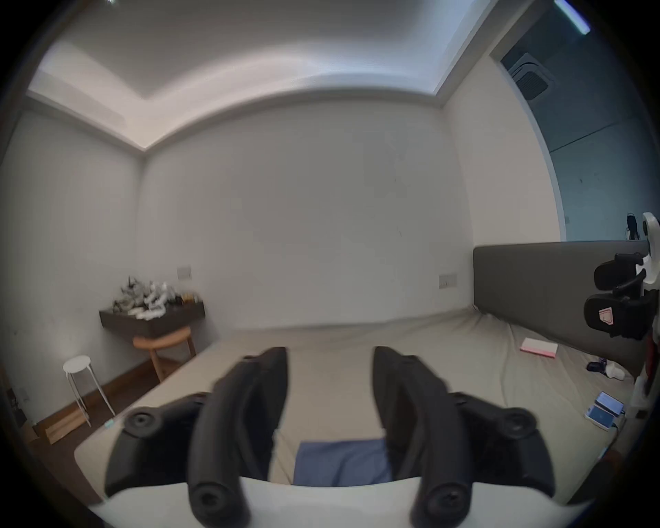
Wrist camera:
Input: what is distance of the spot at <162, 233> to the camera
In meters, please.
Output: Roughly 1.388 meters
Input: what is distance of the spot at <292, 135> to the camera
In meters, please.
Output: Roughly 1.340 meters
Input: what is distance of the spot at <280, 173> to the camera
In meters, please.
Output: Roughly 1.358 meters
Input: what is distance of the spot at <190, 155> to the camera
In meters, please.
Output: Roughly 1.352 meters
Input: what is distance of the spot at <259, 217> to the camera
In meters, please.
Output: Roughly 1.377 meters
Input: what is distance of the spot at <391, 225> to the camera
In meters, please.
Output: Roughly 1.363 meters
